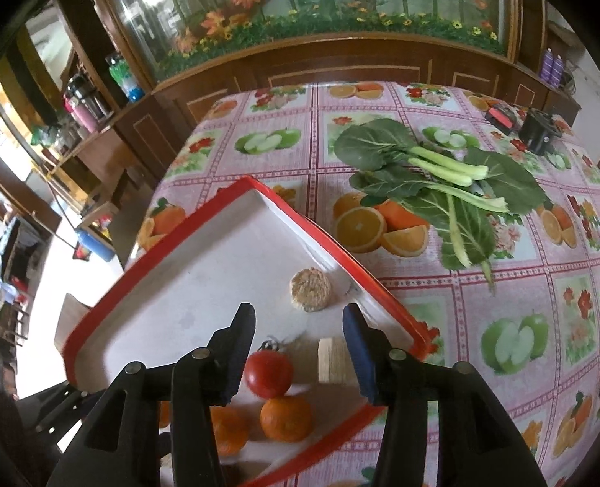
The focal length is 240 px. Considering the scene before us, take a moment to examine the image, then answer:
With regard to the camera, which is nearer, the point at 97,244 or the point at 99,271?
the point at 97,244

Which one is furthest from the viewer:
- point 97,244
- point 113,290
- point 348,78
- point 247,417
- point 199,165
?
point 97,244

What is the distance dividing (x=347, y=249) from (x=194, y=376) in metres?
0.151

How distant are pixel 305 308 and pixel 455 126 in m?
0.309

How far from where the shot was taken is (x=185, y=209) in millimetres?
238

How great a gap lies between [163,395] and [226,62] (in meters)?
1.079

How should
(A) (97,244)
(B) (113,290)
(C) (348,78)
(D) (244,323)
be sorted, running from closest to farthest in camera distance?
(D) (244,323)
(B) (113,290)
(C) (348,78)
(A) (97,244)

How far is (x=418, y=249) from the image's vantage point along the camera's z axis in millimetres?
175

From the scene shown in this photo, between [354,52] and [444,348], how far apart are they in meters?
1.034

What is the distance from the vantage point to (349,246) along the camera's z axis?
0.189 m

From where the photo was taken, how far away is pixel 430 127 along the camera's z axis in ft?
0.805

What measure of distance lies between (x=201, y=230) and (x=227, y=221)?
0.083 ft

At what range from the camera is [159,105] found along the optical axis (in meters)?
0.851

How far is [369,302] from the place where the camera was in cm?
15.9

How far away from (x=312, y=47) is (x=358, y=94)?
0.690 m

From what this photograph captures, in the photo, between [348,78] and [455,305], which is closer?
[455,305]

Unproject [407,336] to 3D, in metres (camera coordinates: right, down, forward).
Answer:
(0.072, 0.061, 0.136)

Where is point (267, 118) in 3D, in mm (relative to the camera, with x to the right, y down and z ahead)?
(-46, -180, 301)

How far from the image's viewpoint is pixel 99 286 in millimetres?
1177

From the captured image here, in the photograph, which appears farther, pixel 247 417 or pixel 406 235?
pixel 406 235

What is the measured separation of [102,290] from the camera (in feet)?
3.793

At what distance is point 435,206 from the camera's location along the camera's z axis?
180 mm

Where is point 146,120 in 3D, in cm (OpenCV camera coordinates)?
(-75.0, -61.1, 85.5)
